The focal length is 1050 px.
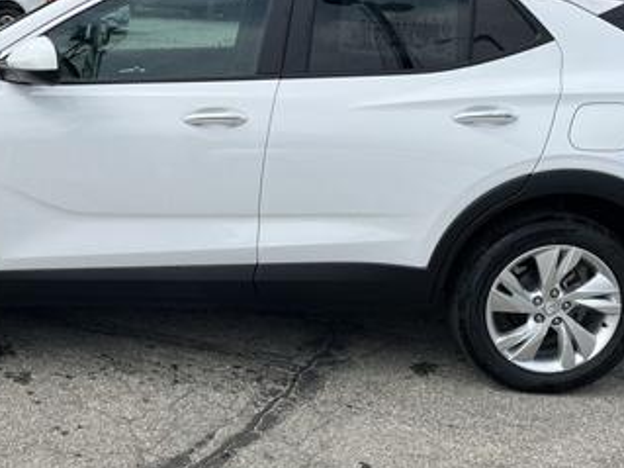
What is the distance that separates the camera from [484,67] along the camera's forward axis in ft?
13.4

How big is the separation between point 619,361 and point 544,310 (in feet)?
1.30

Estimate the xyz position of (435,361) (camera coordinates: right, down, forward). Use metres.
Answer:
(0.52, 0.55, 4.64)

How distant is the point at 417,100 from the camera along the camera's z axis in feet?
13.2

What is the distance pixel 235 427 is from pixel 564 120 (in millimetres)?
1684

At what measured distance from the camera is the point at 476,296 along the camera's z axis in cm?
419

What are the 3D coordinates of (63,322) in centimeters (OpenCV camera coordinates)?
(-114, 41, 478)

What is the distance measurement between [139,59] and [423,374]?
176cm

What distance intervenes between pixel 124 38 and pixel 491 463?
2.04 metres

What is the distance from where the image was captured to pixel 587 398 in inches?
172

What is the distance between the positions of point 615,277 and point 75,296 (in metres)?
2.09

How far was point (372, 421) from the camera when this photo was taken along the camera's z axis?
13.2 feet

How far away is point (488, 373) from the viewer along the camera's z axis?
432cm

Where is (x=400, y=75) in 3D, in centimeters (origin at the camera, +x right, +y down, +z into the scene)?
(33, -60, 405)

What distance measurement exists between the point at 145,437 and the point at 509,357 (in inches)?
58.5

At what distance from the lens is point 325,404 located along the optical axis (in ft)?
13.6

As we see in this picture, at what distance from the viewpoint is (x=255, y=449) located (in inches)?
146

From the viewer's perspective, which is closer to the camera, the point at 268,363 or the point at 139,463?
the point at 139,463

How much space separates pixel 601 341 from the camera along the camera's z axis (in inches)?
169
